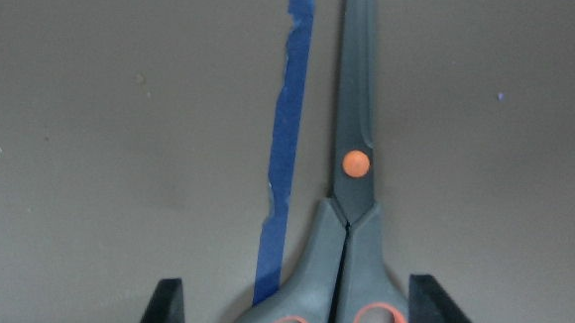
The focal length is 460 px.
Give the lateral move that would center the gripper on the scissors at (340, 278).
Answer: Right 2.0 centimetres
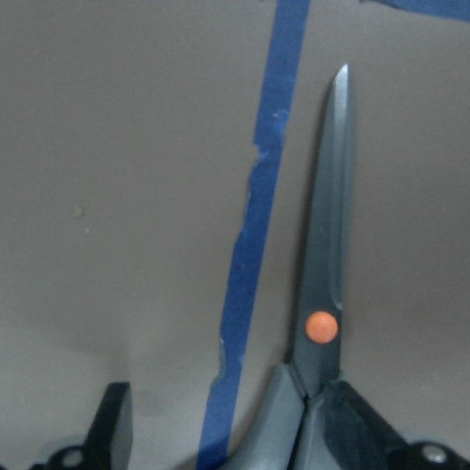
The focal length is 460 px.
Give the lateral move that would center the gripper on the orange pivot screw.
Answer: Right 3.0 centimetres
